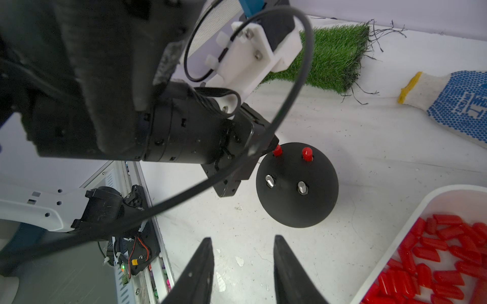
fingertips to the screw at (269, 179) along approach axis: 119 millimetres.
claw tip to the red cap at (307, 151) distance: 149 millimetres.
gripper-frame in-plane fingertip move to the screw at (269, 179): 37 millimetres right, 46 millimetres down.
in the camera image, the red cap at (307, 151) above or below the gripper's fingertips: Above.
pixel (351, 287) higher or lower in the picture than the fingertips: Lower.
